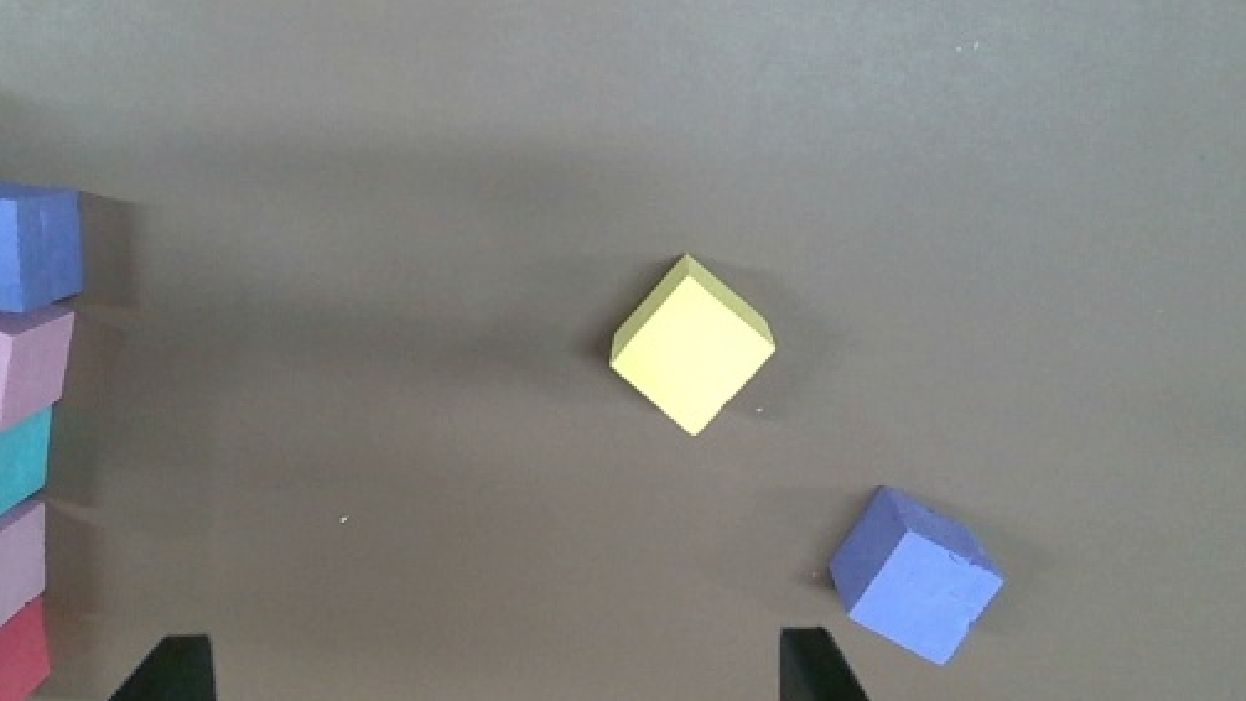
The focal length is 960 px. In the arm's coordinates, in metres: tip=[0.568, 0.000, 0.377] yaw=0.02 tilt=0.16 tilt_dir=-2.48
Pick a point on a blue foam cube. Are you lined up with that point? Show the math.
Blue foam cube: at (917, 580)
Going straight down, the gripper lands at: (625, 257)
Offset right in the image ≈ 0.156 m
Offset up in the image ≈ -0.159 m
Image right, in the arm's axes = (cos(yaw), sin(yaw)) = (cos(0.02), sin(0.02)) = (1.000, 0.020)
Image up, in the arm's axes = (-sin(yaw), cos(yaw)) = (-0.020, 1.000)
Move = offset right * image right + offset up * image up = 0.156 * (1.000, 0.020) + (-0.159) * (-0.020, 1.000) = (0.159, -0.156) m
New position = tip + move = (0.568, 0.000) + (0.159, -0.156) = (0.727, -0.156) m
Length of the move = sqrt(0.159^2 + (-0.156)^2) = 0.223 m
Lined up (within 0.02 m)? 0.223 >= 0.02, so no
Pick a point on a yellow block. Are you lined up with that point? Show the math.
Yellow block: at (692, 340)
Going straight down, the gripper lands at: (625, 257)
Offset right in the image ≈ 0.036 m
Offset up in the image ≈ -0.032 m
Image right, in the arm's axes = (cos(yaw), sin(yaw)) = (cos(0.02), sin(0.02)) = (1.000, 0.020)
Image up, in the arm's axes = (-sin(yaw), cos(yaw)) = (-0.020, 1.000)
Move = offset right * image right + offset up * image up = 0.036 * (1.000, 0.020) + (-0.032) * (-0.020, 1.000) = (0.037, -0.031) m
New position = tip + move = (0.568, 0.000) + (0.037, -0.031) = (0.605, -0.031) m
Length of the move = sqrt(0.037^2 + (-0.031)^2) = 0.048 m
Lined up (within 0.02 m)? 0.048 >= 0.02, so no
